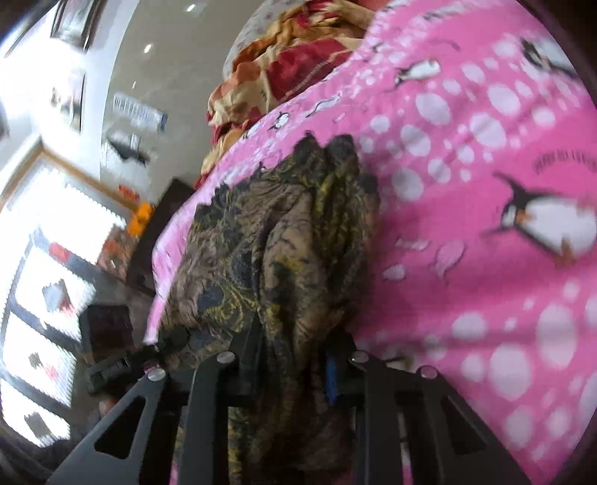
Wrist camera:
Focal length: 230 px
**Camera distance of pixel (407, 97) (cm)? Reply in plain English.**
Roughly 10.1 cm.

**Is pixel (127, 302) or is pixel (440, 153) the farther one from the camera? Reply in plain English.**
Pixel (127, 302), I'd say.

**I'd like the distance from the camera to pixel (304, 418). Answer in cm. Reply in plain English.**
About 8.0 cm.

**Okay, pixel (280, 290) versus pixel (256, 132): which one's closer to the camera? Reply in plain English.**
Looks like pixel (280, 290).

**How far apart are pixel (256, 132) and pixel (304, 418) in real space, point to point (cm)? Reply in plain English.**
That's roughly 40.9 cm.

